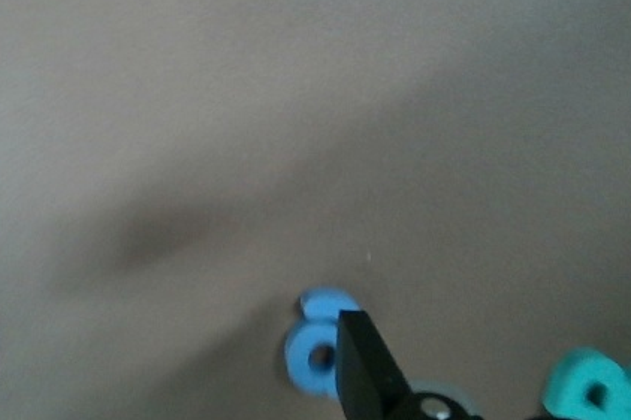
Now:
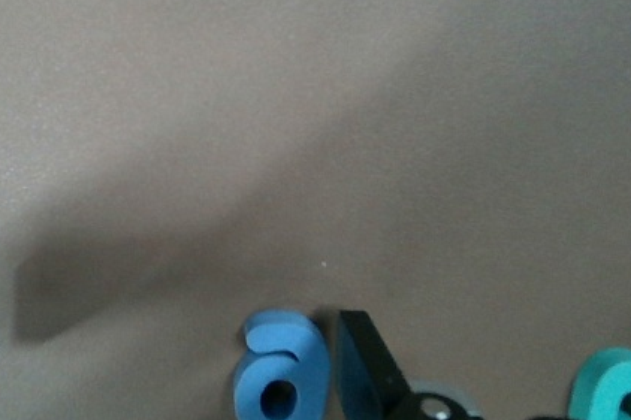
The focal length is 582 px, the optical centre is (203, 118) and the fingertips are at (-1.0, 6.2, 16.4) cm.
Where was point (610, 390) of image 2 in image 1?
[579, 381]
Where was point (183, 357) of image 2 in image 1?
[241, 318]
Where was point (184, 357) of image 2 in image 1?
[242, 318]
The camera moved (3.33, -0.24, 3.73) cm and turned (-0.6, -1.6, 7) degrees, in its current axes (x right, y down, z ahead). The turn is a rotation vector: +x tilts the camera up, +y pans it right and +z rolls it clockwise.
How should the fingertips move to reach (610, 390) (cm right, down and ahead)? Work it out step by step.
In image 1: (579, 381)
Lens distortion: small
With the camera's turn undone = (579, 381) rotated by (0.6, 1.6, -7) degrees = (630, 329)
Shift in y = 329 - 390 = -61 px
Pixels from centre = 329 - 118 = 211 px
Depth = (focal length · move down - pixels from centre · move ahead) / shift = (582 · (-0.24) - 211 · 3.73) / (-61) = (-139.68 - 787.03) / (-61) = -926.71 / (-61) = 15.2 cm
Right of the camera ≈ 10.8 cm
Down from the camera ≈ 7.2 cm
Offset = (right, down, depth) - fingertips = (10.8, 7.2, 15.2) - (-1.0, 6.2, 16.4) = (11.8, 1.0, -1.2) cm
Between the fingers? no
